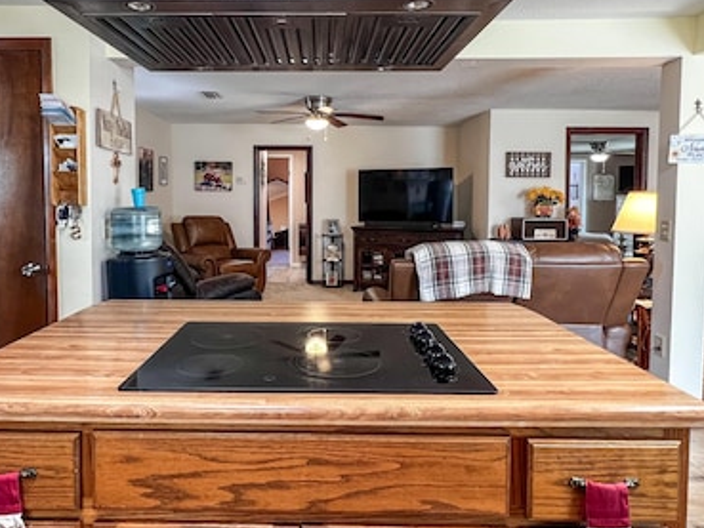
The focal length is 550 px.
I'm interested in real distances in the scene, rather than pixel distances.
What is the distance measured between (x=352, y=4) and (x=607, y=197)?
7.02 m

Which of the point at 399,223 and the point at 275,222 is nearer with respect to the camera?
the point at 399,223

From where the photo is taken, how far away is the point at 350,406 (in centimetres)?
106

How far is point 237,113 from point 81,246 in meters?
3.65

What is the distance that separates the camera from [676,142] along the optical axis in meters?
3.15

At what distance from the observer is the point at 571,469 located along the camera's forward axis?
1.10 meters

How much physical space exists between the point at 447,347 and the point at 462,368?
182 millimetres

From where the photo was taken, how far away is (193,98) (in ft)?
16.2

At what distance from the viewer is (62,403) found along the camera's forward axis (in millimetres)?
1025

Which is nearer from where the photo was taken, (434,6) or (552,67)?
(434,6)

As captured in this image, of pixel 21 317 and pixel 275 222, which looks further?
pixel 275 222

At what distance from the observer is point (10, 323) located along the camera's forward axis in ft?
9.45

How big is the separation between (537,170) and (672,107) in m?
3.03

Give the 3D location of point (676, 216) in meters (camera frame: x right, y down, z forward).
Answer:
(1.79, -0.28, 3.22)

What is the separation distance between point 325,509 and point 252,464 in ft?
0.54

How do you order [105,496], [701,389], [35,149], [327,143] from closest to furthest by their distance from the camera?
[105,496] → [35,149] → [701,389] → [327,143]

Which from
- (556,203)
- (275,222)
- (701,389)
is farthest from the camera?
(275,222)

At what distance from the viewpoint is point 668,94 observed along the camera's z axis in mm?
3294

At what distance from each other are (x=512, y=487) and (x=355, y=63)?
45.3 inches

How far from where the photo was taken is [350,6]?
1093 mm

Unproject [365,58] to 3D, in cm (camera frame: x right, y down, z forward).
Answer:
(3, -59, 154)

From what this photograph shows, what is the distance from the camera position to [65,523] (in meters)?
1.07

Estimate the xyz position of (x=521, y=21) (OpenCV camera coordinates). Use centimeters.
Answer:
(95, -138, 310)
